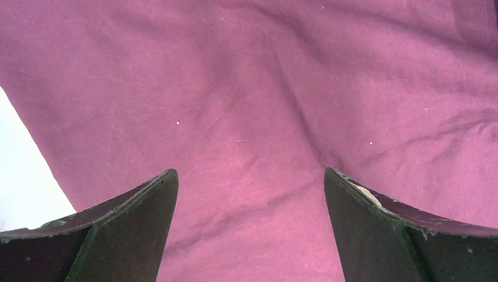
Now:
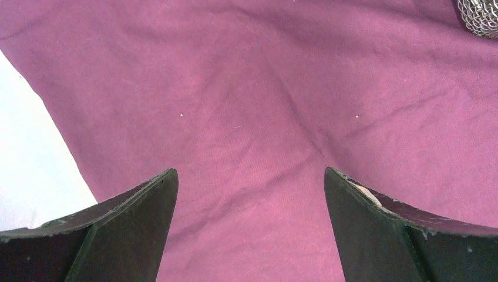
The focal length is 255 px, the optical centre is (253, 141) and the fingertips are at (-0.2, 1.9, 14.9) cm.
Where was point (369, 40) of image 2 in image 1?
[397, 62]
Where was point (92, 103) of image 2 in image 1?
[70, 100]
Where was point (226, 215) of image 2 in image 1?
[222, 232]
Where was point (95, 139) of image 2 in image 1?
[73, 141]
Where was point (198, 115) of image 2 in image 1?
[197, 124]
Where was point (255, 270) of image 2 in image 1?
out of view
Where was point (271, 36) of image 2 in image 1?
[288, 43]
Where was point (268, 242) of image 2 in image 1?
[264, 260]
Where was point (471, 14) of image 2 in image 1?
out of view
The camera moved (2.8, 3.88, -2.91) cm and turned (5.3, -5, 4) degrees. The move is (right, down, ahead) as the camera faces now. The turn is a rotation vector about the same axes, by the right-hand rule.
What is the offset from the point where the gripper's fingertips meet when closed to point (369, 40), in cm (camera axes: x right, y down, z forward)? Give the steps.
Same point in image 1: (397, 62)
Lens distortion: small
With the camera's turn undone = (397, 62) rotated by (-5.3, 5, -4) degrees = (418, 73)
Parallax in x = 418 - 369 = 49 px
Pixels from centre = 418 - 253 = 165 px
Depth = (focal length * move right - pixels from centre * move ahead) / parallax = (255 * 2.8 - 165 * (-2.91)) / 49 = (714 - (-480.15)) / 49 = 1194.15 / 49 = 24.4 cm
Right of the camera ≈ 11.2 cm
Down from the camera ≈ -9.8 cm
From the fingertips = (right, down, depth) - fingertips = (11.2, -9.8, 24.4) - (-0.2, 1.9, 14.9) = (11.4, -11.7, 9.5) cm
If I closed now, would that point be between the fingertips? no
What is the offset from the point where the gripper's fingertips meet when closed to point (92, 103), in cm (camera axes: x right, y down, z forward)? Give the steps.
Same point in image 1: (70, 100)
Lens distortion: small
With the camera's turn undone = (70, 100) rotated by (-5.3, 5, -4) degrees = (102, 137)
Parallax in y = 137 - 103 = 34 px
Pixels from centre = 137 - 141 = -4 px
Depth = (focal length * move down - pixels from centre * move ahead) / parallax = (255 * 3.88 - (-4) * (-2.91)) / 34 = (989.4 - 11.64) / 34 = 977.76 / 34 = 28.8 cm
Right of the camera ≈ -18.4 cm
Down from the camera ≈ -4.3 cm
From the fingertips = (right, down, depth) - fingertips = (-18.4, -4.3, 28.8) - (-0.2, 1.9, 14.9) = (-18.2, -6.2, 13.9) cm
If I closed now, would that point be between the fingertips? no
